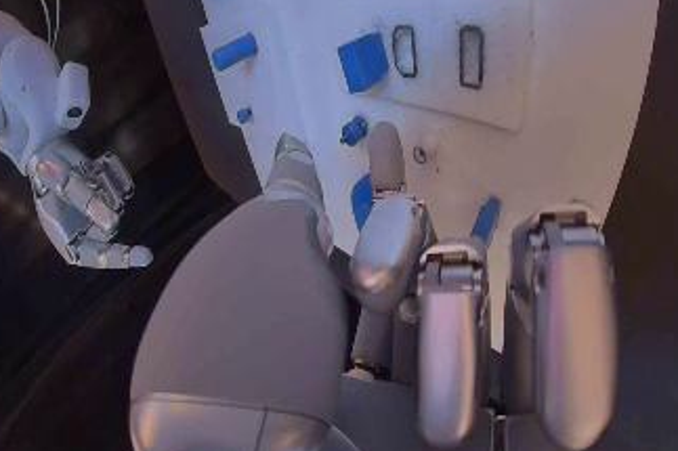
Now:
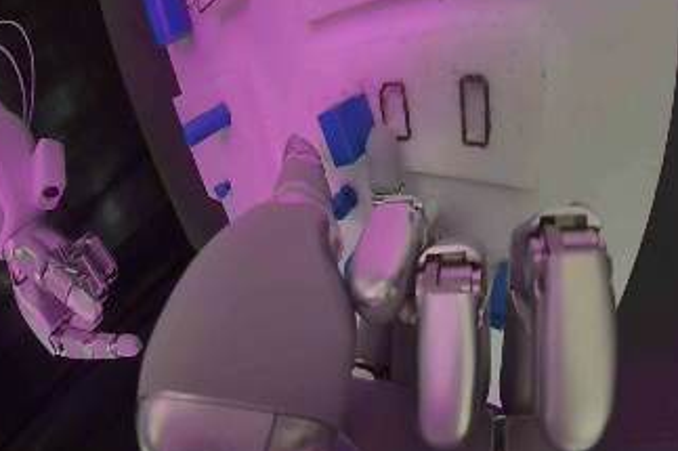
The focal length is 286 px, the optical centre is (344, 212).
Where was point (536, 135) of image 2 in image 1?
[522, 84]
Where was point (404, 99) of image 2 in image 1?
[412, 42]
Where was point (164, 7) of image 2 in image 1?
out of view
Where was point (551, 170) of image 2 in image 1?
[535, 118]
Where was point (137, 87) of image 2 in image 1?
[162, 16]
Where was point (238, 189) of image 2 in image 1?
[259, 116]
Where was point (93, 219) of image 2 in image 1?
[109, 146]
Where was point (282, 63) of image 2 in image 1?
[308, 1]
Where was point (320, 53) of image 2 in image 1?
out of view
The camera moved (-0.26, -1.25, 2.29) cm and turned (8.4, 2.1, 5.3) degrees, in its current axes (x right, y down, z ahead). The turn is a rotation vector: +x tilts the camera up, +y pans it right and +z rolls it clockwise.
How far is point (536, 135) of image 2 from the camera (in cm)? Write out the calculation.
In image 1: (522, 84)
Lens distortion: too large to triangulate
Estimated depth ~ 9.6 cm
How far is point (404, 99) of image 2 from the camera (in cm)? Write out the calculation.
In image 1: (412, 42)
Lens distortion: too large to triangulate
Estimated depth ~ 12.4 cm
